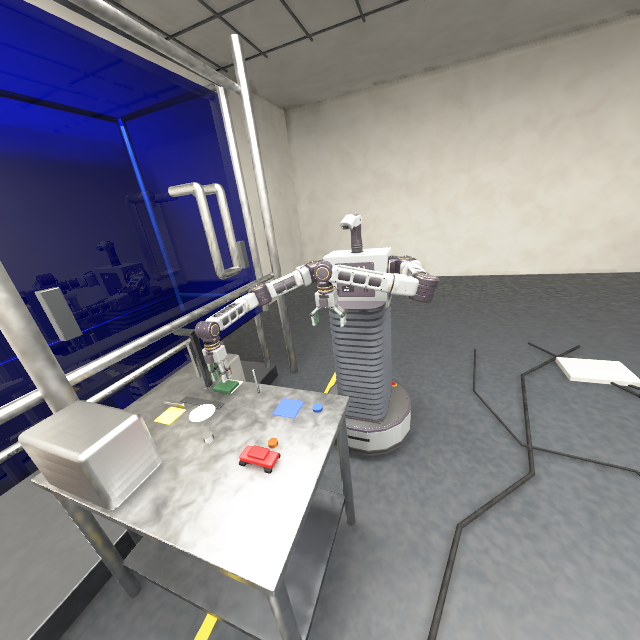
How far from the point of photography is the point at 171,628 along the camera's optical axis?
1.102m

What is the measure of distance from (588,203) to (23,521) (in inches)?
275.74

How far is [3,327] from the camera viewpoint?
0.827 metres

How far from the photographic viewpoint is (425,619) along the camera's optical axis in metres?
1.044

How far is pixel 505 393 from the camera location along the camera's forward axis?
212.6cm

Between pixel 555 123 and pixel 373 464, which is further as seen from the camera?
pixel 555 123

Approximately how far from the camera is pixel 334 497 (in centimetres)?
131.0

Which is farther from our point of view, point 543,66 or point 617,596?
point 543,66

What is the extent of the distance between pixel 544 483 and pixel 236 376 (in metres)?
2.124

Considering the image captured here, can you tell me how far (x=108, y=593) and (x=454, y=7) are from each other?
211.07 inches

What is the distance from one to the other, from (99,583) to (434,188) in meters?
5.873

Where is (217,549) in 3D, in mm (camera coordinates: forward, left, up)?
(654, 250, -559)

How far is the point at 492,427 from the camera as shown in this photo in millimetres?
1840

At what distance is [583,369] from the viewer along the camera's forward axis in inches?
86.95

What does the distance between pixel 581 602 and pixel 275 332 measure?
326.5 centimetres

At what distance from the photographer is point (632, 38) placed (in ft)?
11.198

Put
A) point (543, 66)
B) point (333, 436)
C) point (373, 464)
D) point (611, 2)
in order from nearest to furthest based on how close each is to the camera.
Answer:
point (333, 436)
point (373, 464)
point (611, 2)
point (543, 66)

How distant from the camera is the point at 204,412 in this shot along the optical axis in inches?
44.15

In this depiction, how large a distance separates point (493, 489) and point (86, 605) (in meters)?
2.031

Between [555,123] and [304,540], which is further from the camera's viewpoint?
[555,123]

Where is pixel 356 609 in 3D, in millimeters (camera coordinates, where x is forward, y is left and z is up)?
(1092, -148, -1178)

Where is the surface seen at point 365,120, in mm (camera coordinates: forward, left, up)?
(4727, -801, 3513)

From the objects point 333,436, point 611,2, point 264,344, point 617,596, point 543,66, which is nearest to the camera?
point 333,436
